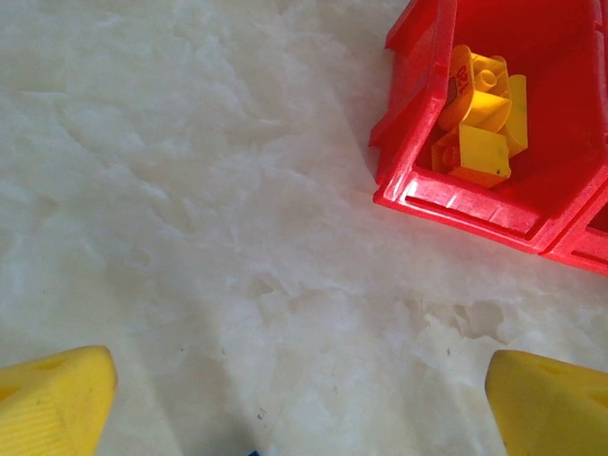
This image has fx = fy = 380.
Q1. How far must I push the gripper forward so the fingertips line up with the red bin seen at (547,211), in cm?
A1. It's 14 cm.

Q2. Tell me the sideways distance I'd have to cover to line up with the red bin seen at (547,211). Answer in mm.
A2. Best guess: 154 mm to the right.

